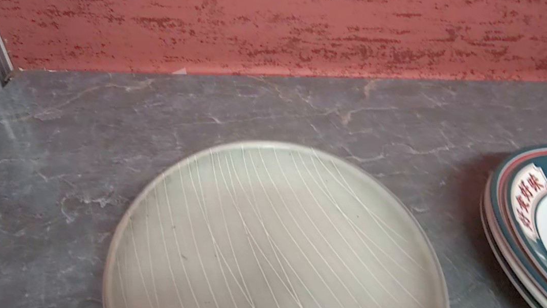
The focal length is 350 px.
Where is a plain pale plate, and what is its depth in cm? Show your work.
Location: (276, 296)
Edges: (104, 304), (448, 304)
Span in pixels = 448 - 104 = 344 px
Real span ~ 19.3 cm
Distance from the camera = focal length * real span / span in pixels = 350 * 19.3 / 344 = 19.6 cm
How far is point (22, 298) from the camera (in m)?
0.216
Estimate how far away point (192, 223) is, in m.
0.249
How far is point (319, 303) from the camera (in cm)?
21.2
